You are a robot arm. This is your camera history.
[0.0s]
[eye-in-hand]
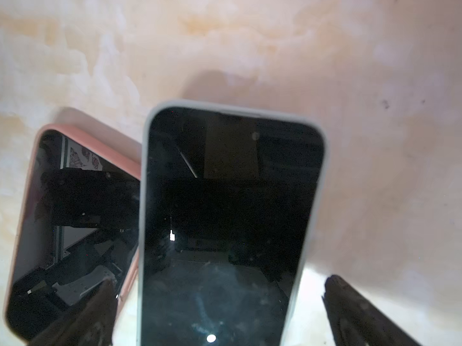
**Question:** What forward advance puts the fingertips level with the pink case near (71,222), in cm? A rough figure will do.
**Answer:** For the fingertips to be even with the pink case near (71,222), the arm must advance 3 cm.

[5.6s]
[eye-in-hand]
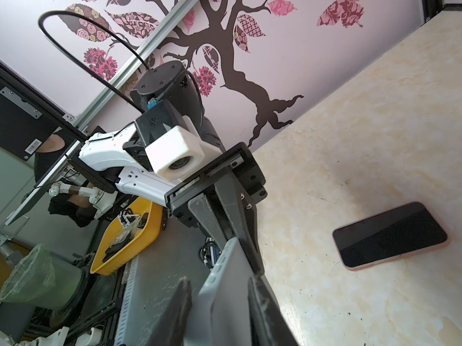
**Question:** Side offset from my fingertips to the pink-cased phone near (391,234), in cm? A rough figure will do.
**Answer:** The side offset from the fingertips to the pink-cased phone near (391,234) works out to 28 cm to the right.

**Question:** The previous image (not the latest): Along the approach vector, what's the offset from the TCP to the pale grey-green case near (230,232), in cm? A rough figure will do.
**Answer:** The forward distance from the fingertips along the approach axis to the pale grey-green case near (230,232) is 1 cm.

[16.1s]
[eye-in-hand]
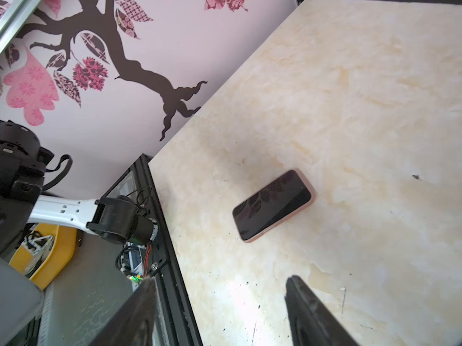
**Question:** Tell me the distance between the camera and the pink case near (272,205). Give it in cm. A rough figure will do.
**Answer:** The z-distance from the camera to the pink case near (272,205) is 39 cm.

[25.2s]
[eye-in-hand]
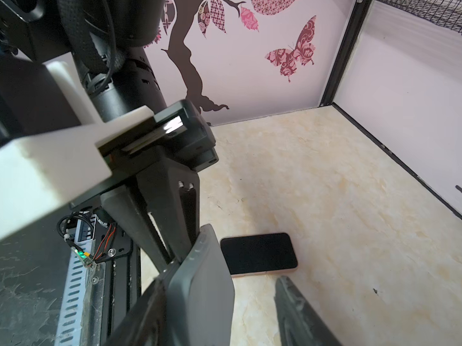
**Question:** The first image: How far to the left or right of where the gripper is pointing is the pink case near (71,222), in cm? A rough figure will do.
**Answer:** The sideways correction needed to align the end effector with the pink case near (71,222) is 8 cm to the left.

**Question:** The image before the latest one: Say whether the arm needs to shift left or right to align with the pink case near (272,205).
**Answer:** Aligning the TCP with the pink case near (272,205) requires a shift to the right.

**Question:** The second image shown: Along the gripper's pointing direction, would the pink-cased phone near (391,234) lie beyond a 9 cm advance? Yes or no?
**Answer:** Yes

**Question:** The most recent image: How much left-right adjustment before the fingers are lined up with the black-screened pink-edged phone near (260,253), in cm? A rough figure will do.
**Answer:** The off-center distance of the black-screened pink-edged phone near (260,253) from the gripper centerline is 8 cm to the right.

